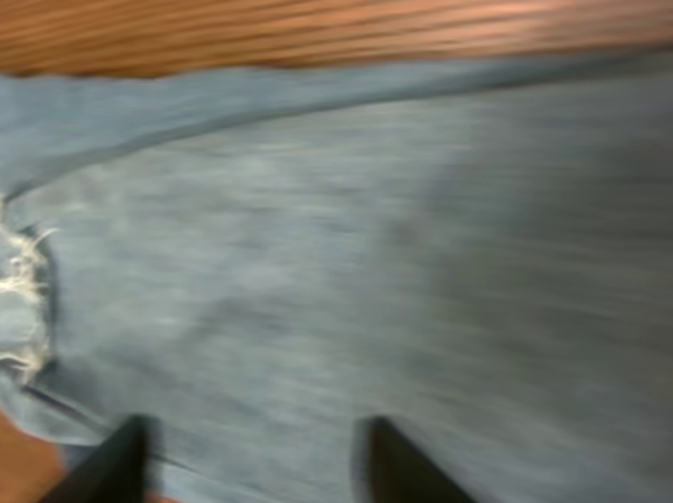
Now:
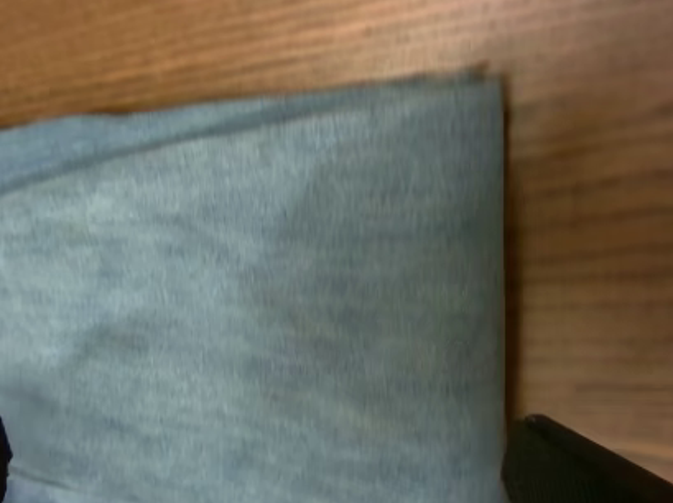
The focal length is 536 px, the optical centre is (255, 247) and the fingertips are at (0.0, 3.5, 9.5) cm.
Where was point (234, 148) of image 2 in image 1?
[428, 115]
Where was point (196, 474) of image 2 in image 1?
[334, 470]
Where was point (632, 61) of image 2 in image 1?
out of view
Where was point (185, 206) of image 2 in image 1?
[357, 176]
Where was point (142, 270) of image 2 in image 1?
[292, 244]
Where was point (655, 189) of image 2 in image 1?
out of view
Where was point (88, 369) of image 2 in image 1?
[212, 344]
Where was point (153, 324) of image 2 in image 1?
[296, 304]
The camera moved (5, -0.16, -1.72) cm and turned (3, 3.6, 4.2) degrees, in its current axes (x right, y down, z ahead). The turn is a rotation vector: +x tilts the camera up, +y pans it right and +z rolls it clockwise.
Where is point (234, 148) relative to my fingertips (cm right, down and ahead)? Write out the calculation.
In image 1: (428, 115)
Lens distortion: small
Corrected for the turn = (428, 115) rotated by (-3, -3.6, -4.2) degrees = (381, 136)
Disparity in x = 381 - 234 = 147 px
Pixels from centre = 381 - 255 = 126 px
Depth = (focal length * move right - pixels from centre * move ahead) / disparity = (536 * 5 - 126 * (-1.72)) / 147 = (2680 - (-216.72)) / 147 = 2896.72 / 147 = 19.7 cm
Right of the camera = (x - centre x) * depth / focal length = (234 - 255) * 19.7 / 536 = -0.8 cm
Down from the camera = (y - centre y) * depth / focal length = (148 - 247) * 19.7 / 536 = -3.6 cm
Offset = (right, down, depth) - fingertips = (-0.8, -3.6, 19.7) - (0.0, 3.5, 9.5) = (-0.8, -7.1, 10.2) cm
Would closing now pinch that exact spot? no
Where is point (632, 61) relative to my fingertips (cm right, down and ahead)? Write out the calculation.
In image 1: out of view, so can't triangulate
Depth by eye: about 15.1 cm
Right of the camera: about 10.8 cm
Down from the camera: about -5.3 cm
Offset = (right, down, depth) - fingertips = (10.8, -5.3, 15.1) - (0.0, 3.5, 9.5) = (10.8, -8.8, 5.6) cm
Would closing now pinch that exact spot? no
